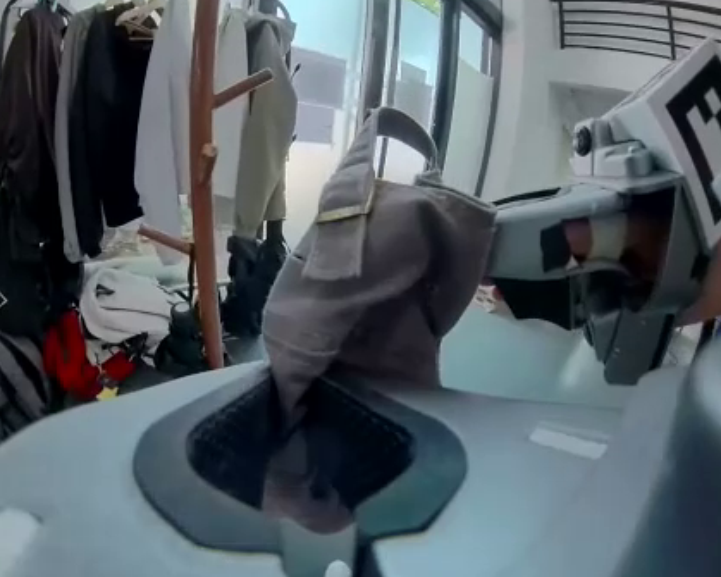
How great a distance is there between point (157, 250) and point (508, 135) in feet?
9.672

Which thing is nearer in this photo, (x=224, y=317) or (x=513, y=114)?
(x=224, y=317)

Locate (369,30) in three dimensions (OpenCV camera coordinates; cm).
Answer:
(14.8, -144.1, 106.3)

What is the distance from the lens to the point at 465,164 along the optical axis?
2224 millimetres

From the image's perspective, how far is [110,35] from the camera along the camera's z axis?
231 mm

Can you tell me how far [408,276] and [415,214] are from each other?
23 mm

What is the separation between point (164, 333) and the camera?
0.743 metres

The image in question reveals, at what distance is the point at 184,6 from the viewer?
0.309 metres

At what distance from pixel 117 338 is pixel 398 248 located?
937mm

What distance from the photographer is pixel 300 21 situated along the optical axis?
843 mm

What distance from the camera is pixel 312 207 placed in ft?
4.762

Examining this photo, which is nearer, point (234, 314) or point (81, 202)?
point (81, 202)

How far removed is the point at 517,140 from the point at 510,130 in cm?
12.3

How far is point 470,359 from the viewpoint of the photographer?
1.544 metres

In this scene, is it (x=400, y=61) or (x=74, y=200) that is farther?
(x=400, y=61)

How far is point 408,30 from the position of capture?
4.012 feet

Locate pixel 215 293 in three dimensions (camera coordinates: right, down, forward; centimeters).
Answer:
(-22.4, 1.5, 36.7)

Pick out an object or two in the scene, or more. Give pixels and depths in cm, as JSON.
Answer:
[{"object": "cap", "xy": [386, 272], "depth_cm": 9.6}]
